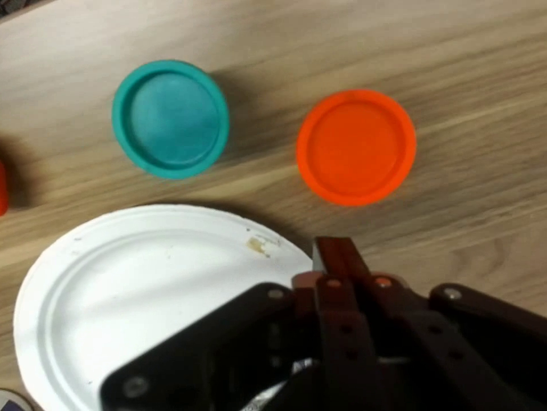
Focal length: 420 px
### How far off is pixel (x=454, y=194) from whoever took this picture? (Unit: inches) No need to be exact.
10

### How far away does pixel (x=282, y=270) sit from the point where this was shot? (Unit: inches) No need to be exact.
10

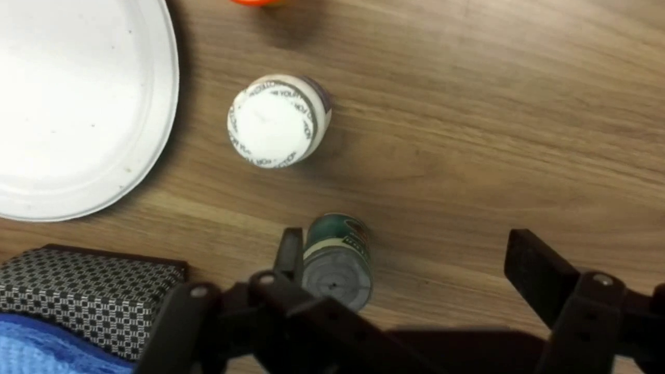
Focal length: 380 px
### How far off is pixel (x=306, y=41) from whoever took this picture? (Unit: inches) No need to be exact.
9

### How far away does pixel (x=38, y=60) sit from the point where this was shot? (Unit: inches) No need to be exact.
10

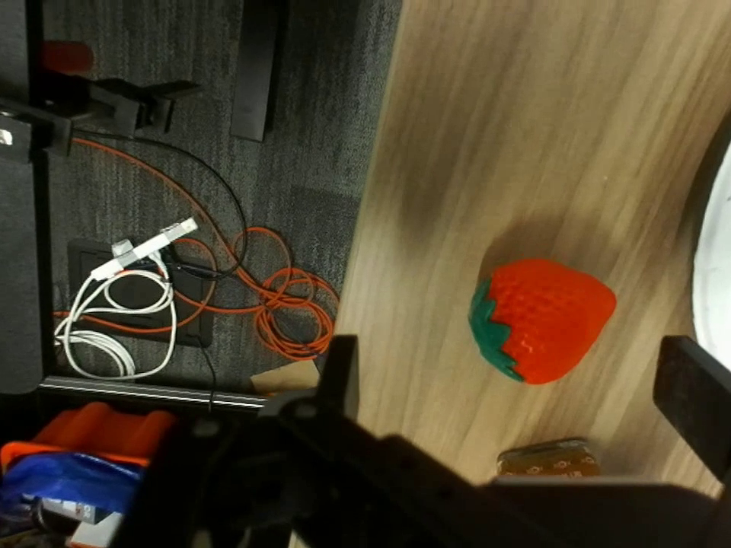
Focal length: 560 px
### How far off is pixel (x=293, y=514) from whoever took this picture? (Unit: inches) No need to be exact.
5

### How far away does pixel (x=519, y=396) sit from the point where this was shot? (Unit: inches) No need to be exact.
9

